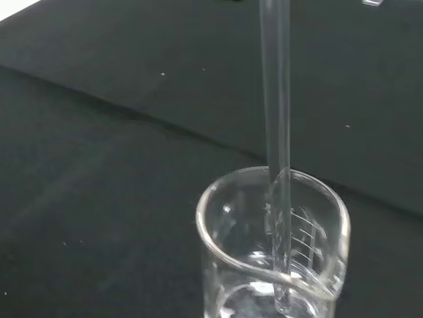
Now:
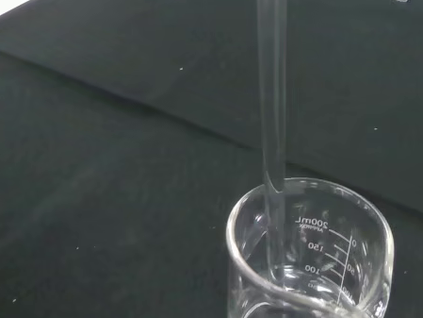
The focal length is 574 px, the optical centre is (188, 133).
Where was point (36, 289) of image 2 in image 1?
[25, 283]
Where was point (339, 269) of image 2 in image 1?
[306, 252]
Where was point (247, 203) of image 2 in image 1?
[217, 191]
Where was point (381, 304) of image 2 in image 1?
[337, 279]
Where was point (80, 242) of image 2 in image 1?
[67, 238]
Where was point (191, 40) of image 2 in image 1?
[173, 47]
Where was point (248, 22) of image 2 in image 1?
[228, 28]
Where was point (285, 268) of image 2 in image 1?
[258, 254]
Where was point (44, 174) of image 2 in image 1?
[33, 176]
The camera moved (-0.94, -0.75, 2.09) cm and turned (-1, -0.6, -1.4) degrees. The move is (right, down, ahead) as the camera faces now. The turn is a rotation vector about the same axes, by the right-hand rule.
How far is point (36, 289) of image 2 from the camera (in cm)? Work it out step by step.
In image 1: (25, 283)
Lens distortion: small
Corrected for the turn = (25, 283) rotated by (1, 0.6, 1.4) degrees = (29, 268)
Shift in y = 268 - 289 = -21 px
Pixels from centre = 268 - 133 = 135 px
Depth = (focal length × move down - pixels from centre × move ahead) / shift = (574 × (-0.75) - 135 × 2.09) / (-21) = (-430.5 - 282.15) / (-21) = -712.65 / (-21) = 33.9 cm
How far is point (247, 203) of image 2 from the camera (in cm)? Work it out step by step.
In image 1: (217, 191)
Lens distortion: small
Corrected for the turn = (217, 191) rotated by (1, 0.6, 1.4) degrees = (222, 182)
Shift in x = 222 - 247 = -25 px
Pixels from centre = 222 - 188 = 34 px
Depth = (focal length × move right - pixels from centre × move ahead) / shift = (574 × (-0.94) - 34 × 2.09) / (-25) = (-539.56 - 71.06) / (-25) = -610.62 / (-25) = 24.4 cm
